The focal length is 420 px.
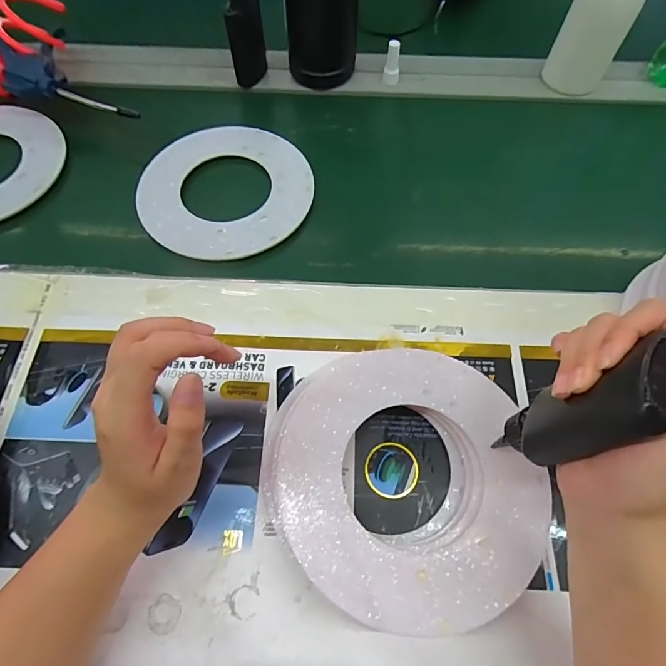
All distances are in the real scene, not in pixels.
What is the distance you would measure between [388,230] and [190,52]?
40.9cm

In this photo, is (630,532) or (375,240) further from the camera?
(375,240)

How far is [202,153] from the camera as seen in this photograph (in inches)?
19.04

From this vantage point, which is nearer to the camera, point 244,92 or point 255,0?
point 255,0

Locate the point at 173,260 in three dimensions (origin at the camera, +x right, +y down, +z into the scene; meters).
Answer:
(-0.173, -0.079, 0.458)

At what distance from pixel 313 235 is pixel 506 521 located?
0.32 m

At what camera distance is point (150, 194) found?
1.513 feet

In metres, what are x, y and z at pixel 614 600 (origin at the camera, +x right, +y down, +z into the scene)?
(0.142, 0.135, 0.213)

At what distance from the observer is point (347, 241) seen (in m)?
0.46

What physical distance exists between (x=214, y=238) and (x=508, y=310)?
306mm

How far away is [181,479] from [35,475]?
7.83 inches

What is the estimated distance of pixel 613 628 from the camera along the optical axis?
8.64 inches

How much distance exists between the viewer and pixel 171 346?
219mm

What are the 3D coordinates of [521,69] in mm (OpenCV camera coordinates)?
(258, -363, 581)

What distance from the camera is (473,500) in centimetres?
30.9

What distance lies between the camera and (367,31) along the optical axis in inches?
24.90

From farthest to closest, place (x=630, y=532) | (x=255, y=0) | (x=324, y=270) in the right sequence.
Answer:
(x=255, y=0), (x=324, y=270), (x=630, y=532)

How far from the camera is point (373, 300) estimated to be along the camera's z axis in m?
0.42

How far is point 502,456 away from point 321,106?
1.594ft

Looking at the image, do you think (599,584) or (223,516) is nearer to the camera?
(599,584)

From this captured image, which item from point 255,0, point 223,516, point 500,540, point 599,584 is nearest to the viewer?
point 599,584

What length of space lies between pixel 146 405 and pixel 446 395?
223mm

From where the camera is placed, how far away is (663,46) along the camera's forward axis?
551 millimetres
